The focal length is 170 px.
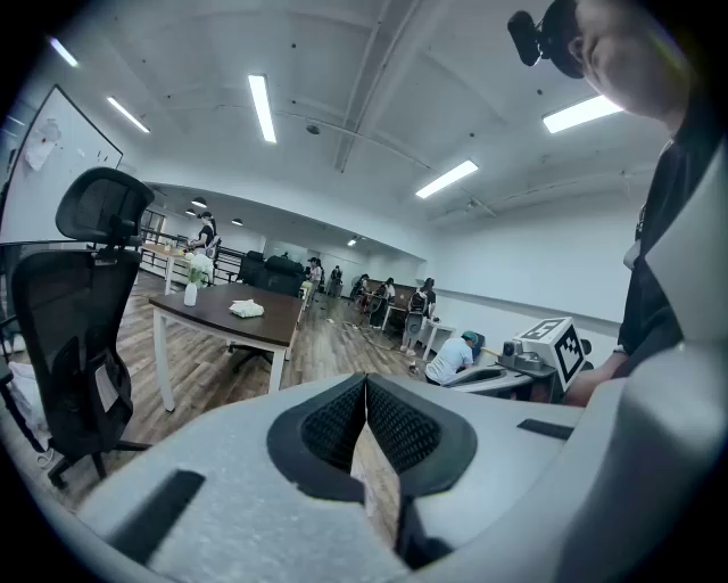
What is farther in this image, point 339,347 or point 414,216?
point 414,216

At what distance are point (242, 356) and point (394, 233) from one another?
146.54 inches

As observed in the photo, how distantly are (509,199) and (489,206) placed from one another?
0.42 m

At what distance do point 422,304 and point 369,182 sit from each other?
301.8 centimetres

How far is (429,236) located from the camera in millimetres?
4186

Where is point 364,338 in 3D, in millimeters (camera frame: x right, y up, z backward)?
(22, -1084, -3540)

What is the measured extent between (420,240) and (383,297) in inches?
70.38

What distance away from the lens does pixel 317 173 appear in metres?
3.35

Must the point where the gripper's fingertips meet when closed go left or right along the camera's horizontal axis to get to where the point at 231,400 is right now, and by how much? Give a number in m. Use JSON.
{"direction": "left", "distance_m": 1.024}

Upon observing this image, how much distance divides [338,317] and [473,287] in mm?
3456

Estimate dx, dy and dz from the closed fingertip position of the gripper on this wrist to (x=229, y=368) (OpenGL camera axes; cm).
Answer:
(-130.0, -72.5, -120.1)

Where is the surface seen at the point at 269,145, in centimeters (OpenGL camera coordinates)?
(-213.9, 323.3, -291.9)

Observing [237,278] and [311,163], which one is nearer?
[237,278]

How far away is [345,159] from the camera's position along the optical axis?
2976 mm

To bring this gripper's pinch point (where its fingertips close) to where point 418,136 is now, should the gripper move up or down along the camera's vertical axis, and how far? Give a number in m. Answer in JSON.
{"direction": "up", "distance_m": 2.320}

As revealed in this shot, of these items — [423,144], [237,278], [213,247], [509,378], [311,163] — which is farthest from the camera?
[311,163]

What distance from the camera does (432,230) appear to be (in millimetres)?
4208

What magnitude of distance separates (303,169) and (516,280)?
464.5 cm

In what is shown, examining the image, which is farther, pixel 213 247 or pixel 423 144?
pixel 213 247

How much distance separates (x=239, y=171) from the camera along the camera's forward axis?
2.84m

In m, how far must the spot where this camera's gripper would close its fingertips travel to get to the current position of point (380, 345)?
3.43

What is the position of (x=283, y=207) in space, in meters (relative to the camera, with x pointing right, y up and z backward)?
(-1.673, 1.679, -3.225)

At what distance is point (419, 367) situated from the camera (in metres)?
2.67

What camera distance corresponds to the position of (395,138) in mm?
2173

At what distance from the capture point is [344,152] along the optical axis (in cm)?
277.8

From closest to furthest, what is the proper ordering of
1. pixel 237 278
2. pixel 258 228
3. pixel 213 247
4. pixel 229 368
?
pixel 229 368, pixel 213 247, pixel 237 278, pixel 258 228

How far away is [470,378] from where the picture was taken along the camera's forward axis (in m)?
0.18
